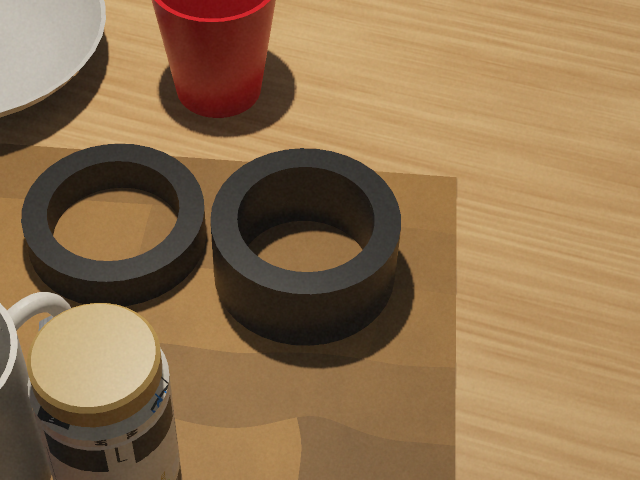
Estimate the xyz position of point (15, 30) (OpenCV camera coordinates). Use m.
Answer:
(-0.207, -0.143, 0.827)

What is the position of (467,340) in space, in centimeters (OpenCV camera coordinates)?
(8.3, 5.6, 68.1)

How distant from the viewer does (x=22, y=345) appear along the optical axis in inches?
26.38

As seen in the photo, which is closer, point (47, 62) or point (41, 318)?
point (41, 318)

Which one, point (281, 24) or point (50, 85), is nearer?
point (50, 85)

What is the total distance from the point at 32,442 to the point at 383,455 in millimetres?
179

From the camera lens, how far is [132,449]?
0.53 meters

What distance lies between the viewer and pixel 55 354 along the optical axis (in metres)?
0.52

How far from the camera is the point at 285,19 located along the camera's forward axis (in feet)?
2.78

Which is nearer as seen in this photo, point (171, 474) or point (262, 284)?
point (171, 474)

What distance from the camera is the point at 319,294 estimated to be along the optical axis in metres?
0.64

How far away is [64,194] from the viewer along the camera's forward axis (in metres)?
0.72

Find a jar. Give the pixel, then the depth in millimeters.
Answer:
[103, 396], 506 millimeters

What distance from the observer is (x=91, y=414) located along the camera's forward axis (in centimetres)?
50.4

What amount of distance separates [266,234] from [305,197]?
0.03 m

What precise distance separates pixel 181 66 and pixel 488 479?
0.32 meters

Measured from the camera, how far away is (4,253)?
2.330 ft

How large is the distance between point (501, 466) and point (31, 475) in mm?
238
